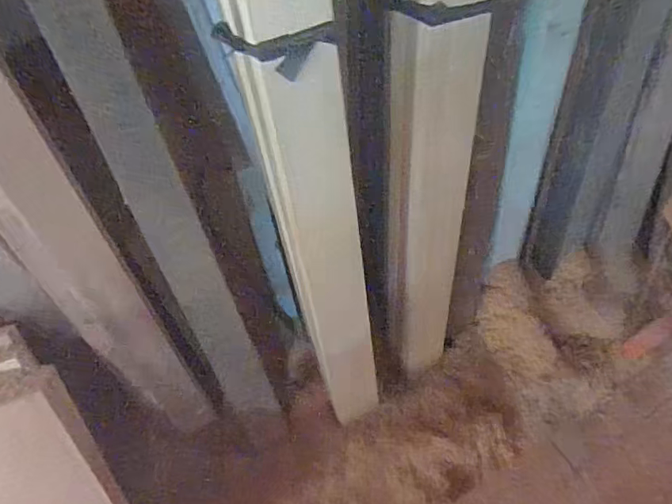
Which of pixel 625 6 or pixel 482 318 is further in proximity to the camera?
pixel 482 318

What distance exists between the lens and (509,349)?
130.5 cm

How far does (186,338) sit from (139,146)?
41.5 cm

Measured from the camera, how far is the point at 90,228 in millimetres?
808

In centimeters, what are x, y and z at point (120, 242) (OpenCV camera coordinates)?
(-36.6, -1.7, 85.2)

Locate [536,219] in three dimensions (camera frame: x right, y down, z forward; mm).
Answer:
(525, -84, 1319)

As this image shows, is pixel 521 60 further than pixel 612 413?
No

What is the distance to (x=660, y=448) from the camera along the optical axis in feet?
3.97

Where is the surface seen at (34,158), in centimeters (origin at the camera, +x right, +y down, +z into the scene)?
(-42.6, -13.2, 71.1)

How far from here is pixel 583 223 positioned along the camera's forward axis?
131.4 centimetres

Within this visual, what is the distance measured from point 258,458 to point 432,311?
19.83 inches

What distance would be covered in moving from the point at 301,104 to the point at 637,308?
1.22 metres

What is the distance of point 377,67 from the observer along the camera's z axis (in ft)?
3.03

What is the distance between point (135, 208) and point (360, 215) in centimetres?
45.9

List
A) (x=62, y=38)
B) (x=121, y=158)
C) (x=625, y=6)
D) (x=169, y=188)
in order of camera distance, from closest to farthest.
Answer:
(x=62, y=38), (x=121, y=158), (x=169, y=188), (x=625, y=6)

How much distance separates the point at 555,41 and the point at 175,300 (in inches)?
33.53

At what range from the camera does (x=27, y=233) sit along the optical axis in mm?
735

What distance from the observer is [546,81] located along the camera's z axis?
37.91 inches

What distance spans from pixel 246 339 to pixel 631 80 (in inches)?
39.58

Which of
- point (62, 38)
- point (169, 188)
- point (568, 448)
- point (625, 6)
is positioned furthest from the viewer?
point (568, 448)

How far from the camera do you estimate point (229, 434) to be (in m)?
1.10

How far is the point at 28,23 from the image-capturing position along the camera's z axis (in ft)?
2.08

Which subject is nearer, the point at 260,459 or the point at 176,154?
the point at 176,154
